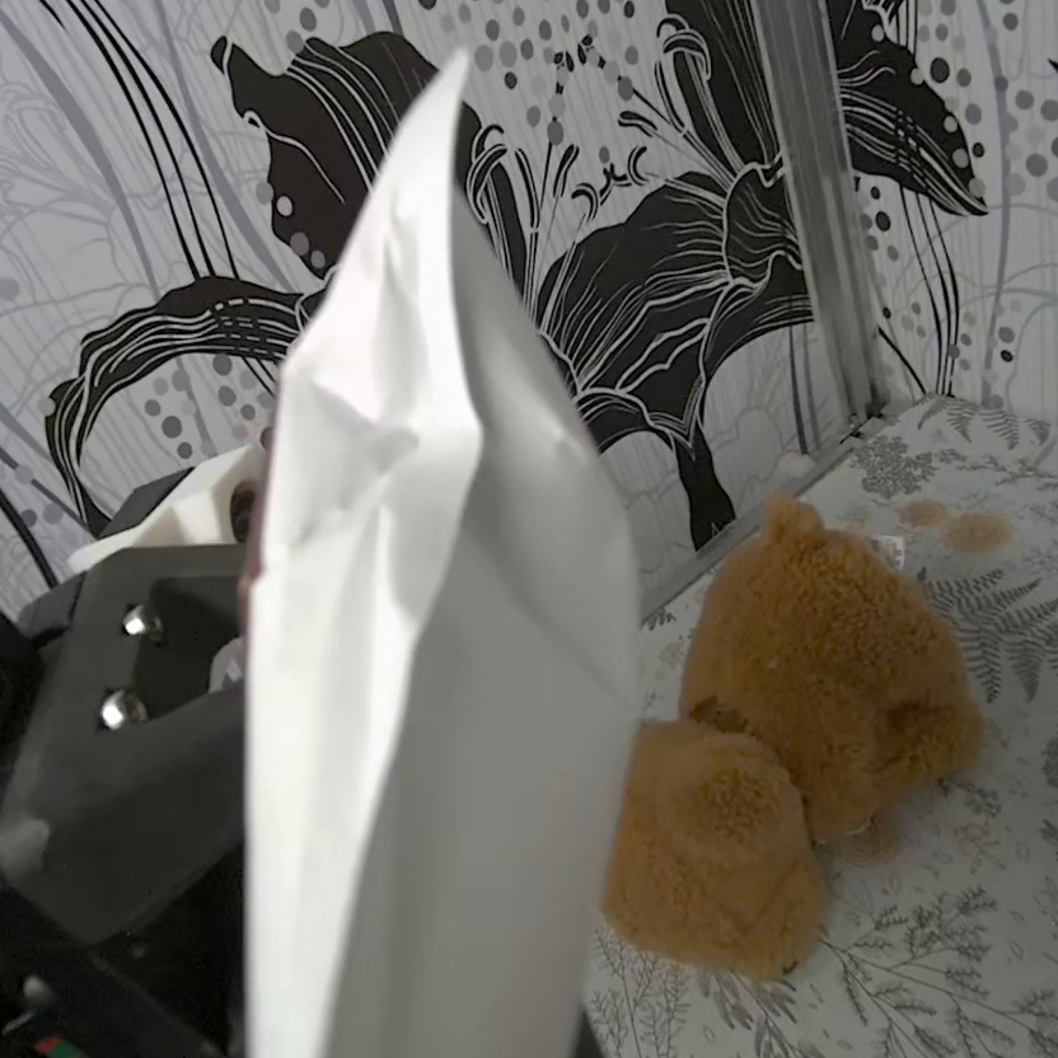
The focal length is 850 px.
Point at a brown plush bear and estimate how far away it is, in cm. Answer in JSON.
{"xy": [828, 702], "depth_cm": 43.9}
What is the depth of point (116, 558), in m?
0.16
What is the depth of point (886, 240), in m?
0.70
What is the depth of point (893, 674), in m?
0.44
